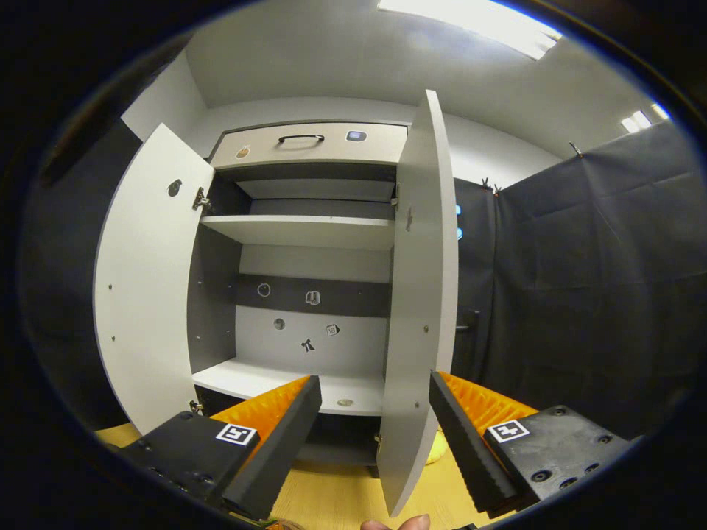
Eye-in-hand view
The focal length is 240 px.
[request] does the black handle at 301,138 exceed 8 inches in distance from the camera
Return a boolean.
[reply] true
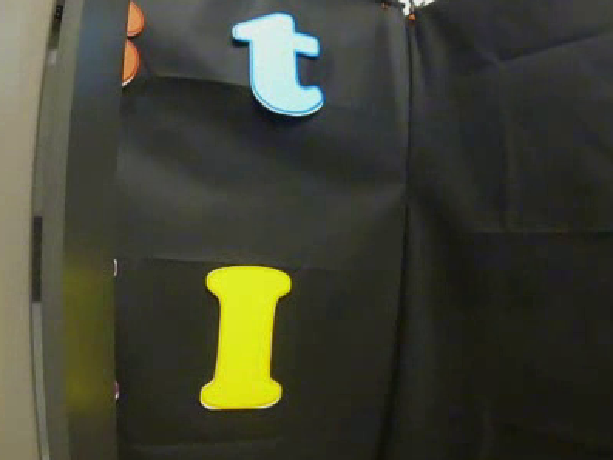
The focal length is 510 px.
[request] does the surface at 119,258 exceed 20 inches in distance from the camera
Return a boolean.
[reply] true
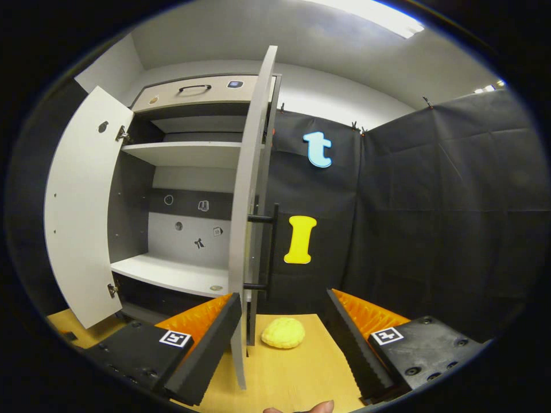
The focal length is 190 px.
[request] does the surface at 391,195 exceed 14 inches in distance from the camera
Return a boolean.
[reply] true
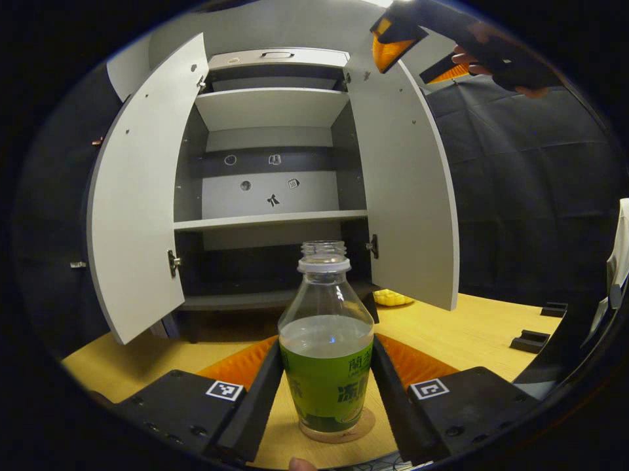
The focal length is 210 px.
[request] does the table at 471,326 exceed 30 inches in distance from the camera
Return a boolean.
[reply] false
